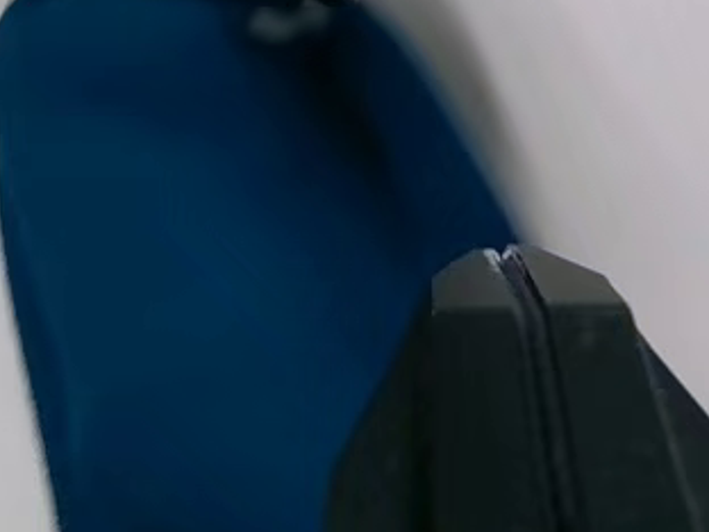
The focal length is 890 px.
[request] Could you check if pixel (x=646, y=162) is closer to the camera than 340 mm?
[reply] Yep
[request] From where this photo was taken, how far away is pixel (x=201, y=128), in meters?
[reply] 0.165 m
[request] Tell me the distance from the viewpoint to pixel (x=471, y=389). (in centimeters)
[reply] 6.7 cm
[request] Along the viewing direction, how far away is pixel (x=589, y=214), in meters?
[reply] 0.163 m
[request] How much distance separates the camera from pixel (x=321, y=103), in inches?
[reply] 6.8 in
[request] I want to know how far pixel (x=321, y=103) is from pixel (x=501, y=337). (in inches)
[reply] 4.3 in
